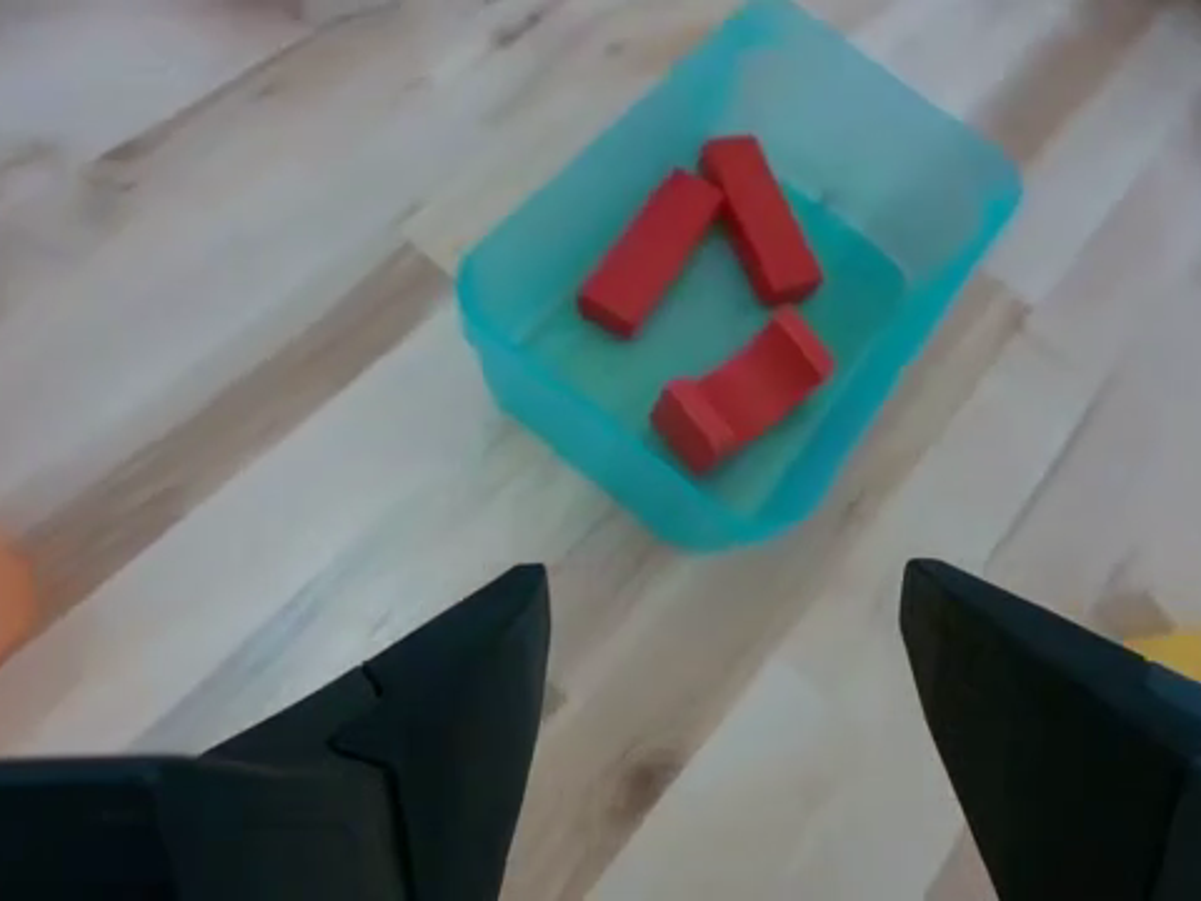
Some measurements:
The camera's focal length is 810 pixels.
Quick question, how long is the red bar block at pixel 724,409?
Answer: 6.6 cm
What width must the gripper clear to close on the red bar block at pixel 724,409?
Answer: 3.0 cm
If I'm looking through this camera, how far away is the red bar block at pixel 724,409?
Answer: 30.0 cm
